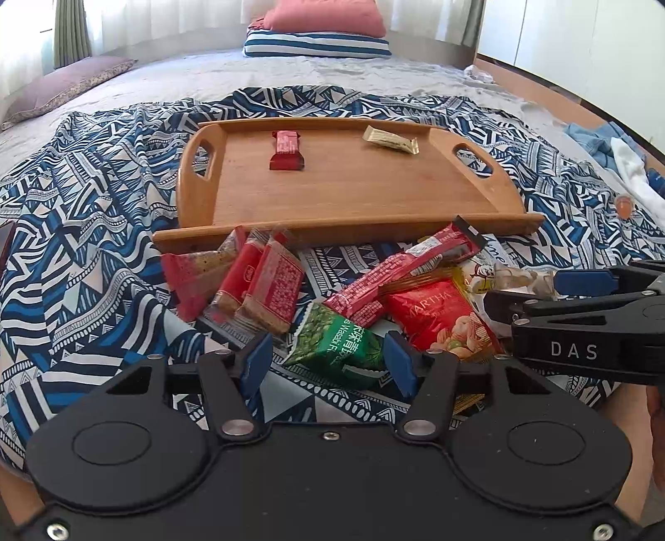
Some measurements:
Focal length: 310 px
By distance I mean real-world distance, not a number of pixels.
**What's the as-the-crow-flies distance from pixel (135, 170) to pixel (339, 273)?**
Somewhere around 0.291 metres.

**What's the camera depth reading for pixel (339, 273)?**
About 0.228 metres from the camera.

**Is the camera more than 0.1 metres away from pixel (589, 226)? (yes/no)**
Yes.

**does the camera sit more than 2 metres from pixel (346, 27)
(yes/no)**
No.

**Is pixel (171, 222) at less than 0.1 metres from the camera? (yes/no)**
No.

